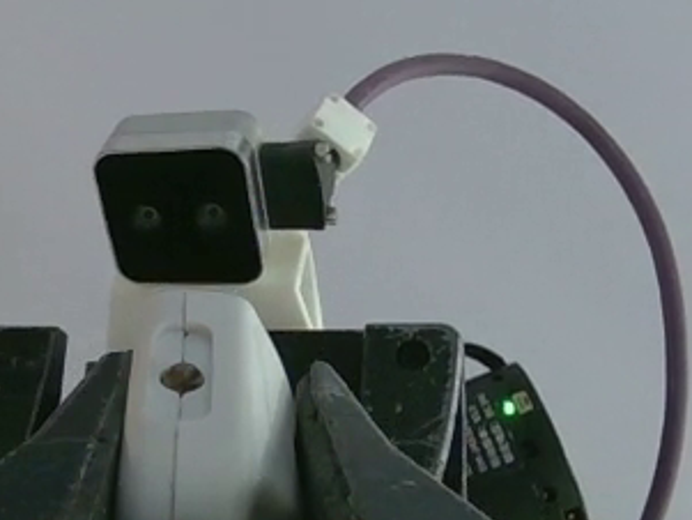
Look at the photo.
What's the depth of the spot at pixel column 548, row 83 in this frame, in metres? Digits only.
0.768

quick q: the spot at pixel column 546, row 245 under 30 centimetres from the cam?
No

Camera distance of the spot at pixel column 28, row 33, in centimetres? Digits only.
71.2

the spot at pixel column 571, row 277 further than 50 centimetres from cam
Yes

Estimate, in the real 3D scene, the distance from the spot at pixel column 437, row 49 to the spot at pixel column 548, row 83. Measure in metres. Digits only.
0.087

